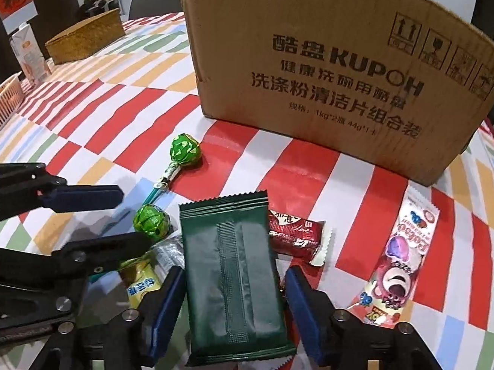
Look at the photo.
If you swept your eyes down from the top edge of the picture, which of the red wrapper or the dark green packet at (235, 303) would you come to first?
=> the red wrapper
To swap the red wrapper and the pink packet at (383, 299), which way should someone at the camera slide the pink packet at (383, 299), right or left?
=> left
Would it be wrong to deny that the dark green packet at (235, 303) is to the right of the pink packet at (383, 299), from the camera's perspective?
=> no
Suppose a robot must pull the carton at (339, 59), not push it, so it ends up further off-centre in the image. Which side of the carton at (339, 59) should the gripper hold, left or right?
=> right
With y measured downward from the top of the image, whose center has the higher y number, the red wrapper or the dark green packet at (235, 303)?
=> the dark green packet
